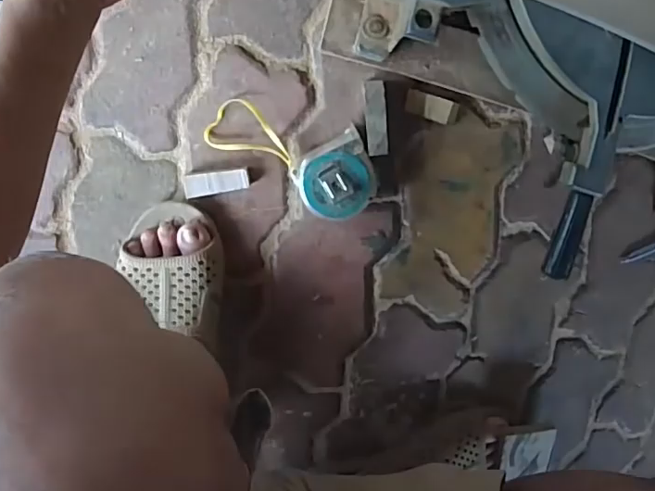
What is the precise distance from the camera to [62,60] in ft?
1.059

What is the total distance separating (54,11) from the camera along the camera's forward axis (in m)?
0.304

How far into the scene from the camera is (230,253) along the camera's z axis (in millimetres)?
589

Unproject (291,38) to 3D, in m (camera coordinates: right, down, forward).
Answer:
(-0.031, -0.199, 0.527)

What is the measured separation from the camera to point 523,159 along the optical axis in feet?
1.870

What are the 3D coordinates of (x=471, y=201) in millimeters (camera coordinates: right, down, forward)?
(150, -43, 579)

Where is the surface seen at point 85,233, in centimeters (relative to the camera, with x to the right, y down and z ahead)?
(-25.8, -1.1, 57.5)

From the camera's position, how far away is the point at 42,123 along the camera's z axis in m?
0.320

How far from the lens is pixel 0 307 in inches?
6.94

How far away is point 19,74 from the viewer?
11.68 inches

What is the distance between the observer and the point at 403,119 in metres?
0.558

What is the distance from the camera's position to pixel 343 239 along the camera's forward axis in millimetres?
583
